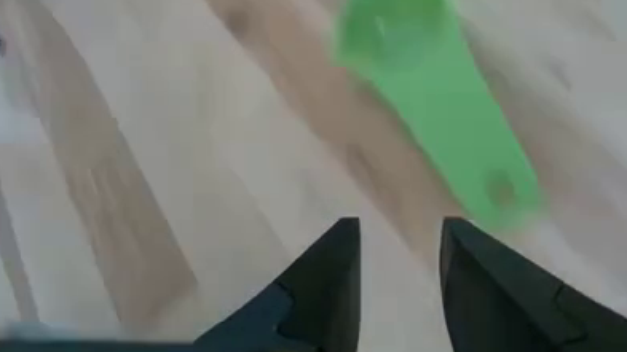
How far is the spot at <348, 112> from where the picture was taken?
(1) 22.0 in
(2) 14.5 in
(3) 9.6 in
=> (3) 9.6 in
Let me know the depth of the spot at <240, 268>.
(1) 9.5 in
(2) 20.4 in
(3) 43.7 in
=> (1) 9.5 in
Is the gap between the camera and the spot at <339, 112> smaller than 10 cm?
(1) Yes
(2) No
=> (2) No
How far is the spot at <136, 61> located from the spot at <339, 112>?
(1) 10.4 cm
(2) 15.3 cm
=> (2) 15.3 cm
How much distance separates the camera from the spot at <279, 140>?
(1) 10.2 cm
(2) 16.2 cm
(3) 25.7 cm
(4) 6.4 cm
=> (3) 25.7 cm
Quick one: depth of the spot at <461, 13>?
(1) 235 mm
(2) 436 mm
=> (1) 235 mm
